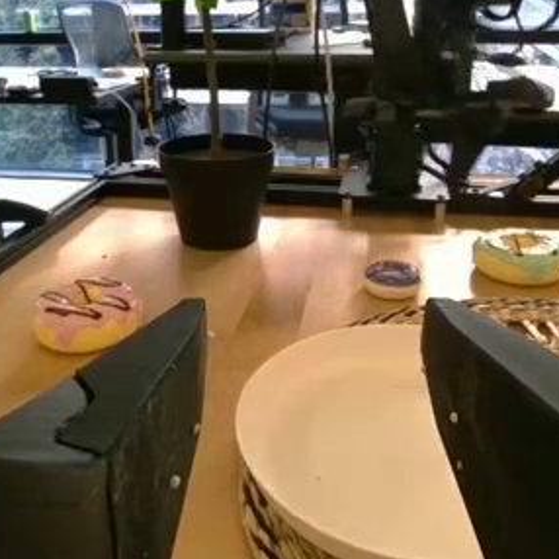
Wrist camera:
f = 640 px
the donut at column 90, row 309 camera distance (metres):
0.44
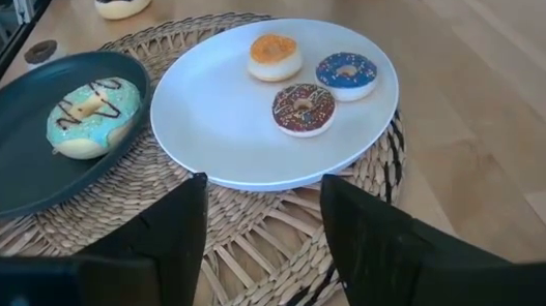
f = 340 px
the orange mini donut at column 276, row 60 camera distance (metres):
0.29
